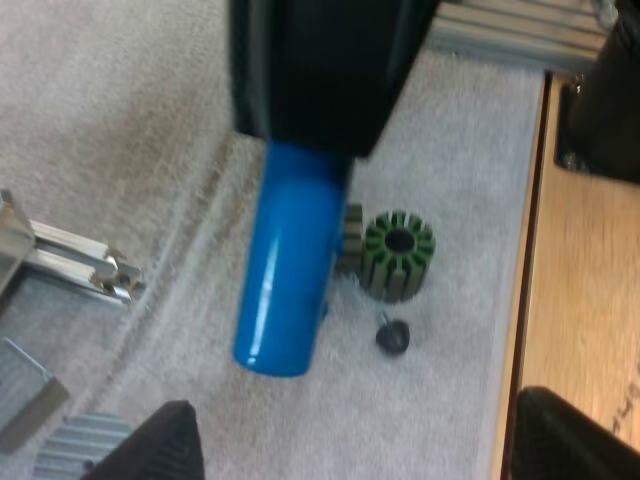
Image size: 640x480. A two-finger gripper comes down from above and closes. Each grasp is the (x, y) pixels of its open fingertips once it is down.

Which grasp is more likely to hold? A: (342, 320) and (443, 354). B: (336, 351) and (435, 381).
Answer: A

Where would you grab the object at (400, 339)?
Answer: [[358, 329], [425, 354]]

